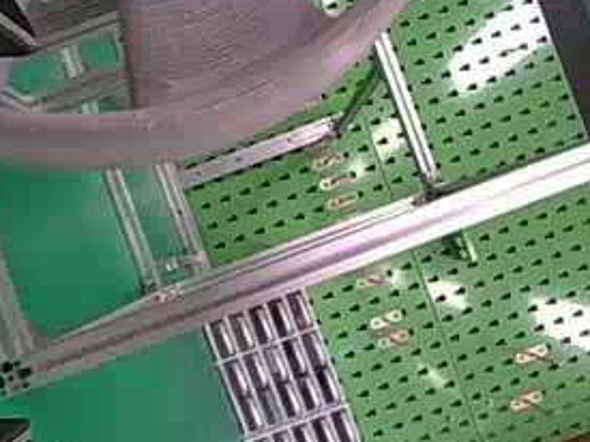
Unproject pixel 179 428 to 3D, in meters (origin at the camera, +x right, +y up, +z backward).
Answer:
(-0.145, -0.259, -0.559)

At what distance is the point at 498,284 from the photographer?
1137 mm

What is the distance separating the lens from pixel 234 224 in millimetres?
1097

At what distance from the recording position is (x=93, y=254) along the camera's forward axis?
1.609 ft

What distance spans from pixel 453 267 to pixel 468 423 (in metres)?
0.378

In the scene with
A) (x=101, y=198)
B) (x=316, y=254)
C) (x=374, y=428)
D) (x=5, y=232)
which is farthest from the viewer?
(x=374, y=428)

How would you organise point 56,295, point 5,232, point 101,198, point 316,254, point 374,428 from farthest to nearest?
point 374,428, point 101,198, point 56,295, point 5,232, point 316,254

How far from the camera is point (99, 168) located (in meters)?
0.157

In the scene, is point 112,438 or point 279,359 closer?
point 112,438

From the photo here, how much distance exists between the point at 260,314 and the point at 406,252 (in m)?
0.400

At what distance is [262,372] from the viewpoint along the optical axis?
0.931 m

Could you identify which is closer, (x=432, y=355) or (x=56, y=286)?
(x=56, y=286)

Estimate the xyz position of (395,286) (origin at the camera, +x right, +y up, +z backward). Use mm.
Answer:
(238, -157, -1118)

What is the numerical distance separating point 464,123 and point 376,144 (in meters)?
0.218

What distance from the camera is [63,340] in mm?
262

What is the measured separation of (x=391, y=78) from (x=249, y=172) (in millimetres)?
504

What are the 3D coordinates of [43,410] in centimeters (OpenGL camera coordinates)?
(-16.8, -12.7, -29.3)

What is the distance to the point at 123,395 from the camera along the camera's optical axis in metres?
0.429

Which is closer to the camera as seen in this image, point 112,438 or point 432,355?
point 112,438

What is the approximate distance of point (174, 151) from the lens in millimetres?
163

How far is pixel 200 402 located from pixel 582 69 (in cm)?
120.4

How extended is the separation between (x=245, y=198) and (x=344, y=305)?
0.346m

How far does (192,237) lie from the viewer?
105.7 centimetres
